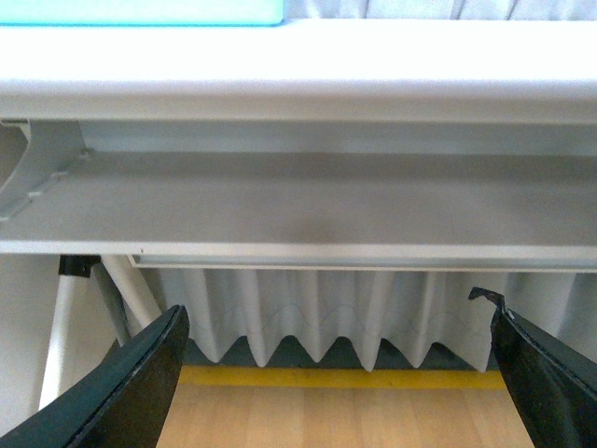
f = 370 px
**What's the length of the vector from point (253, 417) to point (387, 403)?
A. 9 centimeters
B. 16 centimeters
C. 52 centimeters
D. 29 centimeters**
D.

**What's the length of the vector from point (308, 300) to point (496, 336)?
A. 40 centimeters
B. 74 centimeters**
B.

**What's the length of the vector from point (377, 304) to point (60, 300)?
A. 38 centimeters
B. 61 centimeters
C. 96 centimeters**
B.

